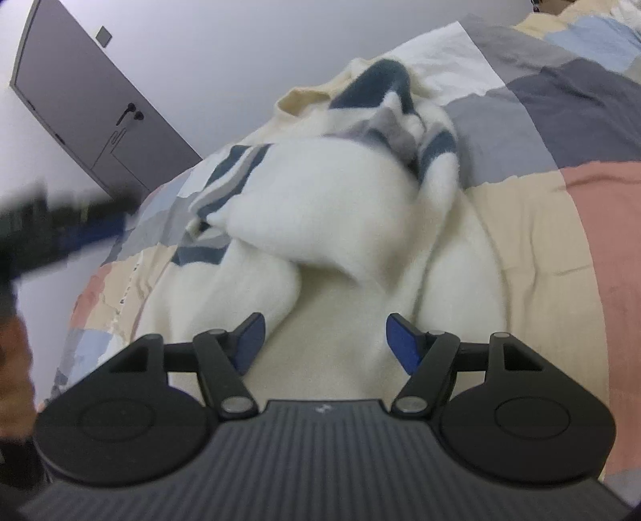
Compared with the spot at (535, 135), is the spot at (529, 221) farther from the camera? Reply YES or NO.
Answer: NO.
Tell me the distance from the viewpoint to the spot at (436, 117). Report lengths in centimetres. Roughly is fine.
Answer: 27
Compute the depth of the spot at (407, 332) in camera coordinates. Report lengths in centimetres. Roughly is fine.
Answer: 11
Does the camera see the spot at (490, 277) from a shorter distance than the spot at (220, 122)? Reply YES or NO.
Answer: YES.
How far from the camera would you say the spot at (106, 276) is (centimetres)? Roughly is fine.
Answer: 72
